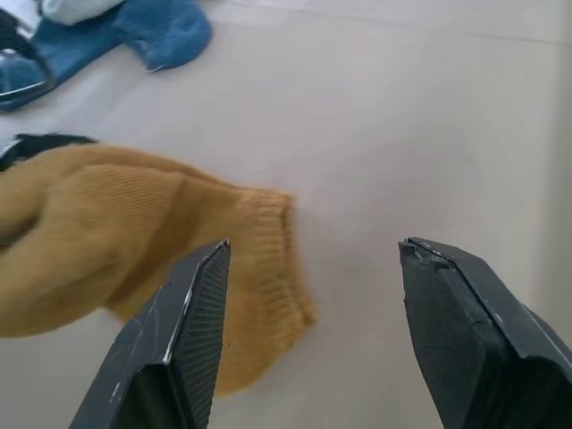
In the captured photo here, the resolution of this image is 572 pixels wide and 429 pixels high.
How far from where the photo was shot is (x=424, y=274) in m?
0.083

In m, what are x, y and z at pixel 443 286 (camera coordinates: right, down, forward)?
(0.033, 0.015, 0.072)

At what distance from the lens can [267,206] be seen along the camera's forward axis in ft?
0.588

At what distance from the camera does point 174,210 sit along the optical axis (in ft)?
0.453

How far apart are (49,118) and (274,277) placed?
240mm

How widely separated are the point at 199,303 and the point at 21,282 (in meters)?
0.074

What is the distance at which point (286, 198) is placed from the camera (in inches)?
7.33

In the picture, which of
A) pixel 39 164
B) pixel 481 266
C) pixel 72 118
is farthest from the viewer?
pixel 72 118

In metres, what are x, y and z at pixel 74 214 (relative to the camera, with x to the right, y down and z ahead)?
(-0.064, 0.000, 0.108)

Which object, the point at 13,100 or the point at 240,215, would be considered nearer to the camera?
the point at 240,215

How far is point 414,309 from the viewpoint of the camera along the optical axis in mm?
91

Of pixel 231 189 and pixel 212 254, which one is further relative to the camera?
pixel 231 189

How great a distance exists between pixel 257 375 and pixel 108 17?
1.077ft

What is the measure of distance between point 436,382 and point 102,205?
109 mm

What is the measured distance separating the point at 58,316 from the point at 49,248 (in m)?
0.025

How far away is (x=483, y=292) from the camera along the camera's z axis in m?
0.066

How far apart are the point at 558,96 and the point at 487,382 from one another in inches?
9.01

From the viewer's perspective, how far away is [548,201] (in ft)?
0.588

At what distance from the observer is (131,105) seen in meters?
0.270

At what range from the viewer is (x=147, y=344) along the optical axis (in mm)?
61

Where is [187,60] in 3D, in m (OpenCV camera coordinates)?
(-0.077, -0.125, 0.284)

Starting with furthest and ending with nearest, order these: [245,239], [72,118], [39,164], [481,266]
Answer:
[72,118], [245,239], [39,164], [481,266]

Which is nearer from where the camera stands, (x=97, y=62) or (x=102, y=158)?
(x=102, y=158)
